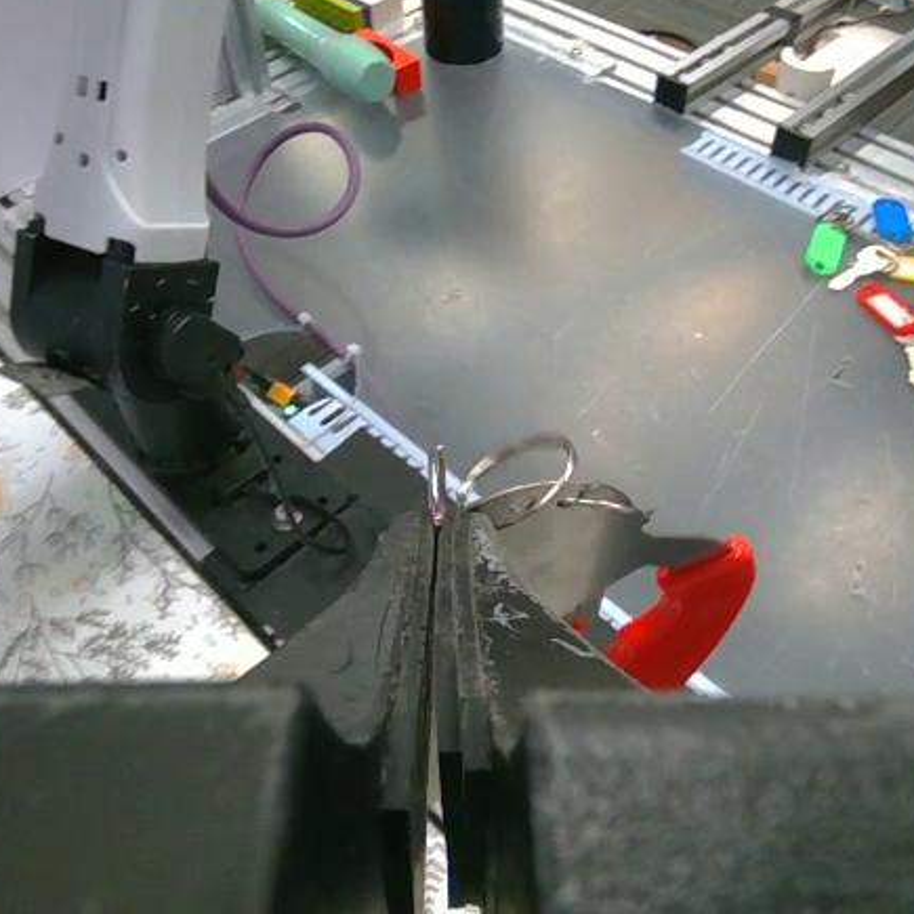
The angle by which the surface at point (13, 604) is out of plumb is 90 degrees.
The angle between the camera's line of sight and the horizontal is 52 degrees.
